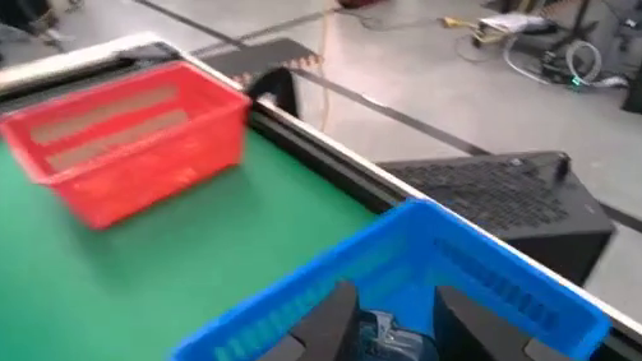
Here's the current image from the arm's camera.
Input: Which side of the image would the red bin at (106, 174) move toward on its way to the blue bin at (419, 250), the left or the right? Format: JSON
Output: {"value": "right"}
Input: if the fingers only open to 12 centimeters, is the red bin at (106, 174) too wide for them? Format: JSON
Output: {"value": true}
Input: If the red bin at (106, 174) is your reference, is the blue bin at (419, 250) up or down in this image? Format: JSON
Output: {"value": "down"}
